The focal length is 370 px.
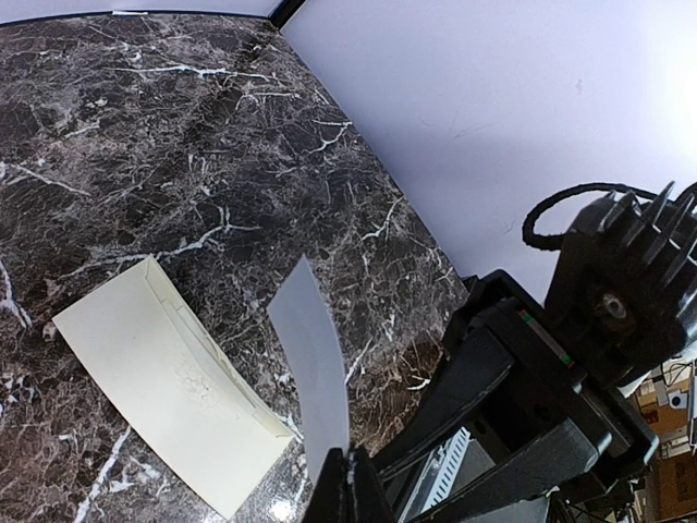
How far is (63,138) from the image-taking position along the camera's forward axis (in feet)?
0.944

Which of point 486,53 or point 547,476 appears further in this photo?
point 486,53

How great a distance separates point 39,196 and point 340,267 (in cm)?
36.2

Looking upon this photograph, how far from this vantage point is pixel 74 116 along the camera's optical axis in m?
0.303

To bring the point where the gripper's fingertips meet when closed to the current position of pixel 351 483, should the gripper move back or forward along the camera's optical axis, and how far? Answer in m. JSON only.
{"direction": "back", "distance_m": 0.020}

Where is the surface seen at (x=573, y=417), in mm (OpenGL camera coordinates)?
(80, -53, -103)

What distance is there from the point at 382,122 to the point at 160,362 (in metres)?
0.632

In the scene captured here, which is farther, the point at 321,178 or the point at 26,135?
the point at 321,178

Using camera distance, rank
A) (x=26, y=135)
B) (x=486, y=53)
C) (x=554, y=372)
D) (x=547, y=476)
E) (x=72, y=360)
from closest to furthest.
(x=547, y=476) → (x=554, y=372) → (x=72, y=360) → (x=26, y=135) → (x=486, y=53)

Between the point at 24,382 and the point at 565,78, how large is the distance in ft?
2.687

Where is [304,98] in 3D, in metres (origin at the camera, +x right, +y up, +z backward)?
(-0.061, 0.287, -0.611)

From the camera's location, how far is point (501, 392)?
139 millimetres

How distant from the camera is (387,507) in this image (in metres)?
0.064

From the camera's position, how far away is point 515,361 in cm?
12.2

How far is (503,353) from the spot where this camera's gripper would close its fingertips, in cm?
6.8

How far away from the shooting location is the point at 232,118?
1.533 feet

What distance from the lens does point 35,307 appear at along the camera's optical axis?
8.84 inches

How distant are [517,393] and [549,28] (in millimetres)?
662

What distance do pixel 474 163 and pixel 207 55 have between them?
1.690 ft

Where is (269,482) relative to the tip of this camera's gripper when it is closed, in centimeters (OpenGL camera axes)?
(-6.6, -14.6, -20.6)

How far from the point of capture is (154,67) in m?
0.404

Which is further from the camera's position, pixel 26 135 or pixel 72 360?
pixel 26 135

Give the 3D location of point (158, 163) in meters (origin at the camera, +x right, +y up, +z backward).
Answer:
(-0.194, 0.106, -0.360)

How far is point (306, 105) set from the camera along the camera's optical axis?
1.993 ft

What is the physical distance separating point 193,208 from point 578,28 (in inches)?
26.52

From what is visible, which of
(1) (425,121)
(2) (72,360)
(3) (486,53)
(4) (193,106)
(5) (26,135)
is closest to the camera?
(2) (72,360)

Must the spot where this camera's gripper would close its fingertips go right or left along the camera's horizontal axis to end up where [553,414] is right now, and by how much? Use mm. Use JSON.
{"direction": "right", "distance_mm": 74}
